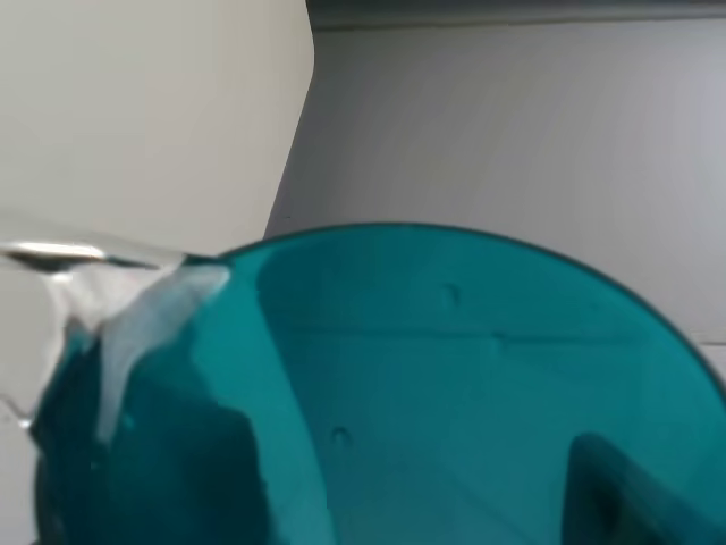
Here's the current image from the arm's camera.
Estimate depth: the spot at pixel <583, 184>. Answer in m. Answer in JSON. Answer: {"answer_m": 0.648}
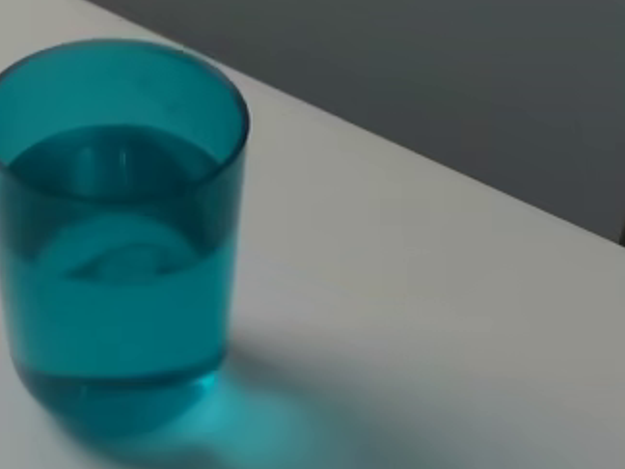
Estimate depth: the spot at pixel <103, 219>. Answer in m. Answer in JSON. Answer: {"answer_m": 0.275}
